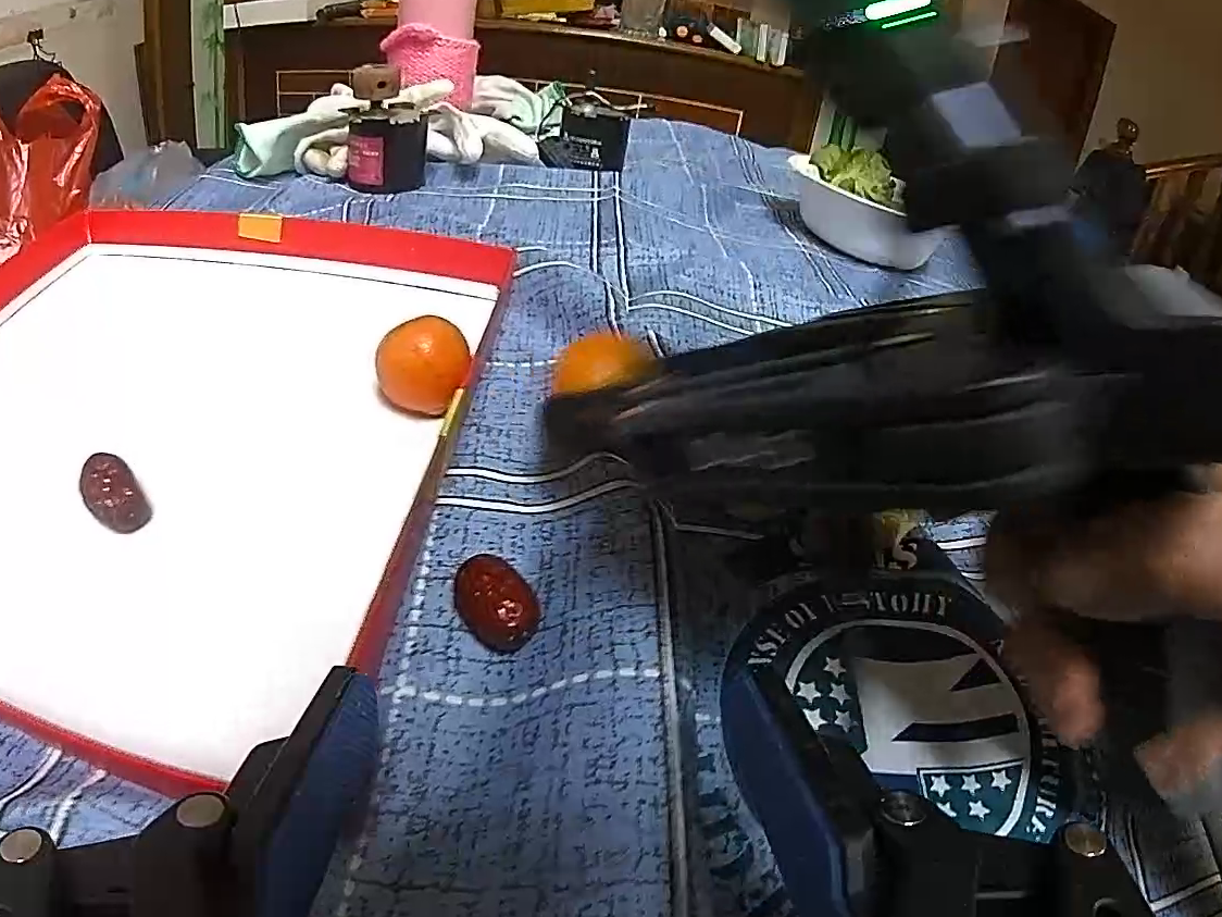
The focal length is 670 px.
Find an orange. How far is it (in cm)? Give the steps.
Location: (420, 357)
Endpoints: (393, 405), (450, 322)
Apparent size = sqrt((450 - 393)**2 + (405 - 322)**2) = 101 px
Real size ~ 3.5 cm
Depth = focal length * real size / apparent size = 670 * 3.5 / 101 = 23.2 cm
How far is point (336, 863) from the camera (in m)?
0.123
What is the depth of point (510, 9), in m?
1.063
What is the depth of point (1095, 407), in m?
0.074
